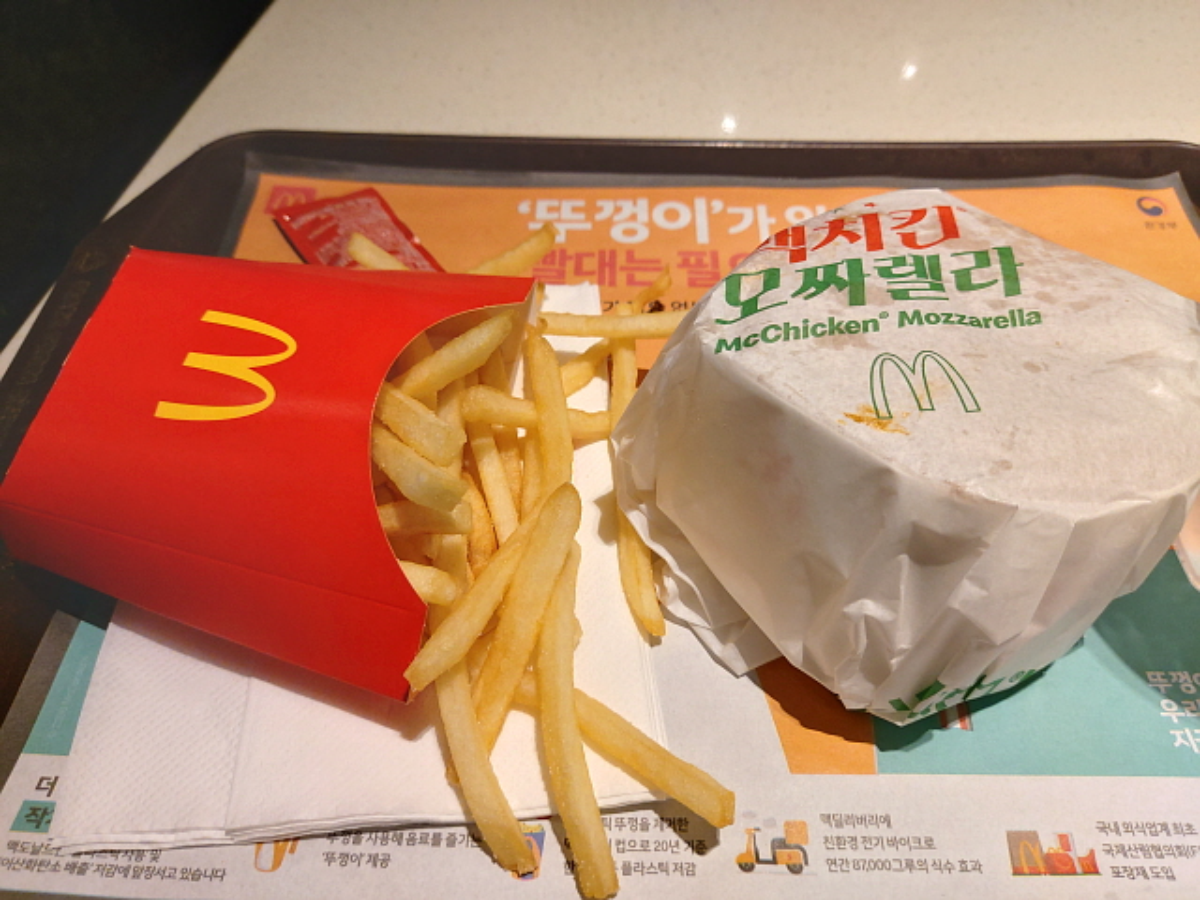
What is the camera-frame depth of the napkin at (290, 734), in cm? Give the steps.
Edge pixels: (54, 826), (637, 625)
True span across the line of sight ~ 17.0 cm
Apparent span = sqrt((637 - 54)**2 + (826 - 625)**2) = 617 px
Focal length ~ 870 px
Depth = focal length * true span / apparent span = 870 * 17.0 / 617 = 24.0 cm
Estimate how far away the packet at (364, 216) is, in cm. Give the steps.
Edge pixels: (275, 212), (441, 269)
True span across the line of sight ~ 6.0 cm
Apparent span = sqrt((441 - 275)**2 + (269 - 212)**2) = 176 px
Depth = focal length * true span / apparent span = 870 * 6.0 / 176 = 29.7 cm
